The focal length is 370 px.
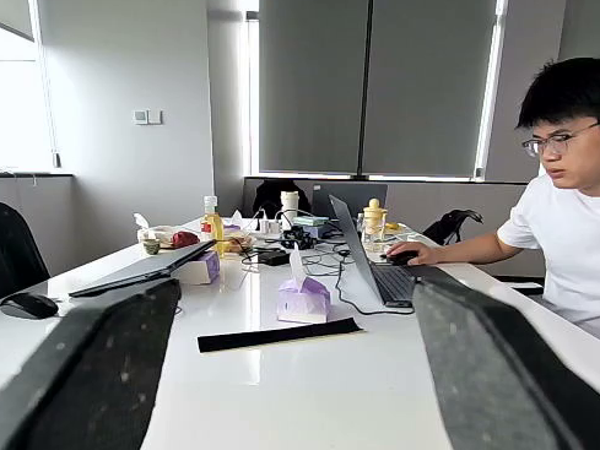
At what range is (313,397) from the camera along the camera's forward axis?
0.449m

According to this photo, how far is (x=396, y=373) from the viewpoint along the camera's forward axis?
0.512 metres

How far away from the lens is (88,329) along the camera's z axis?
66 mm

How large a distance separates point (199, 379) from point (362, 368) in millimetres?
230

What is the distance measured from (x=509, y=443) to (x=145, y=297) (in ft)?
0.252

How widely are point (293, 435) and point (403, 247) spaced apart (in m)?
0.863

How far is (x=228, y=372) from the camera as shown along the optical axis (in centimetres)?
50.8

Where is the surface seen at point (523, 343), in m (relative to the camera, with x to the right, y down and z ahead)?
(0.038, 0.020, 0.062)

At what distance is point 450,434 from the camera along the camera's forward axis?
76mm

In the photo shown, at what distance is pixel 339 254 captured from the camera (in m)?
1.266

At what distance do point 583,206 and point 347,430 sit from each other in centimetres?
73.8

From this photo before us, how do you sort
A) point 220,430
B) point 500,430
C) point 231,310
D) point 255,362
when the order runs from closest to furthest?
point 500,430 < point 220,430 < point 255,362 < point 231,310

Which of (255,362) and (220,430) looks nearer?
(220,430)

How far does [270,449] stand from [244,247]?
0.927 meters

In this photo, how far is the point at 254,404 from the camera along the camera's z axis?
43.3cm

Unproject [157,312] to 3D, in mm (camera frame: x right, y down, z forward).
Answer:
(-35, 21, 90)

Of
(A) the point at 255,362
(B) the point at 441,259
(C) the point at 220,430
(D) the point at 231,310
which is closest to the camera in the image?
(C) the point at 220,430

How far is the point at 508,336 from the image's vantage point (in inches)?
2.49

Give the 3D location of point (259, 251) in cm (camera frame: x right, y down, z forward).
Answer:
(-13.6, 9.2, 124.4)

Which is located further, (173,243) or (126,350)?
(173,243)

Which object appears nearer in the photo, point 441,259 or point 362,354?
point 362,354

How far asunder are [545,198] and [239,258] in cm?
85.3

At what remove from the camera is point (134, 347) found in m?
0.077
